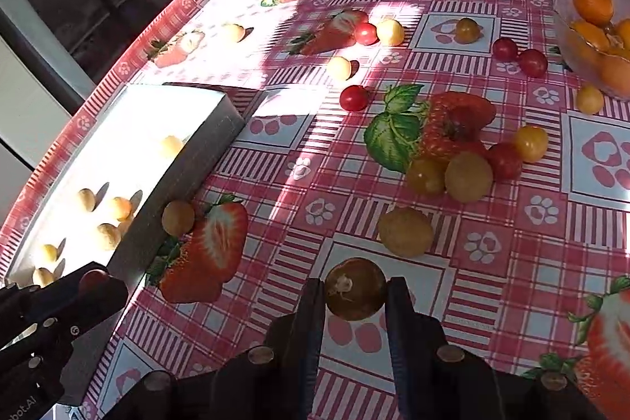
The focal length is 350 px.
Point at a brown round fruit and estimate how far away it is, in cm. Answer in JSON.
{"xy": [353, 289], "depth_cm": 11.6}
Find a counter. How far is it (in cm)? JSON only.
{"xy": [615, 167], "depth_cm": 16.5}
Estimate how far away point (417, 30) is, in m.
0.283
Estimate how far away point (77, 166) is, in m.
0.308
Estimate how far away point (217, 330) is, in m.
0.184
